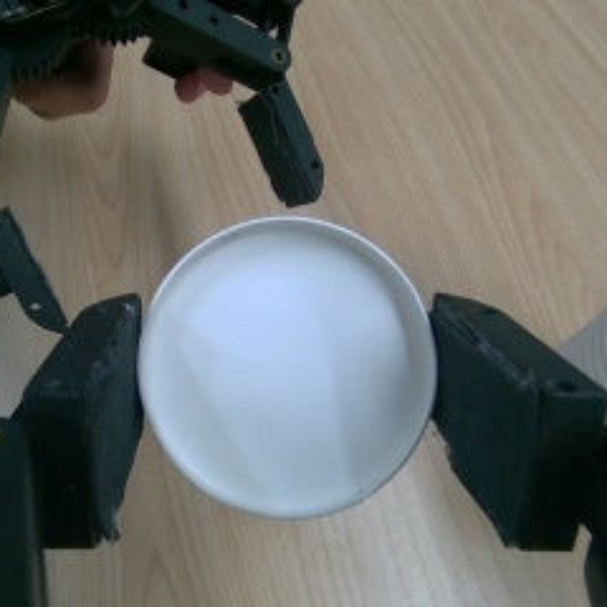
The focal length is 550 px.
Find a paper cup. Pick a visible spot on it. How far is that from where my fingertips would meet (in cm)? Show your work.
Where the fingertips would meet: at (280, 335), depth: about 11.2 cm
Paper cup: at (287, 360), depth: about 9.0 cm
Forward = object depth - fingertip depth = 9.0 - 11.2 = -2.2 cm
Right of the fingertips: about -0.1 cm
Down from the fingertips: about 0.3 cm
Total distance = sqrt(forward^2 + right^2 + down^2) = sqrt((-2.2)^2 + (-0.1)^2 + 0.3^2) = 2.2 cm
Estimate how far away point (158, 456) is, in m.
0.234
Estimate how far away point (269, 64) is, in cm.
17.9
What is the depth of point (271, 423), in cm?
8.8
